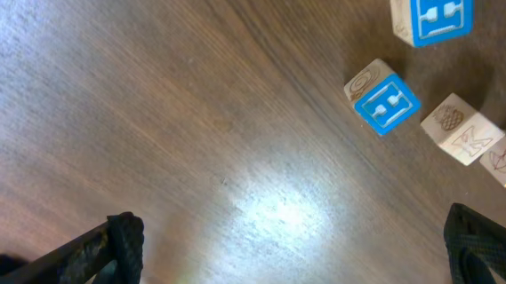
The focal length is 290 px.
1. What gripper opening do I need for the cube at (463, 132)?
It measures about 4.0 cm.
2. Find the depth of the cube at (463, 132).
The camera is 17.7 cm from the cube at (463, 132).
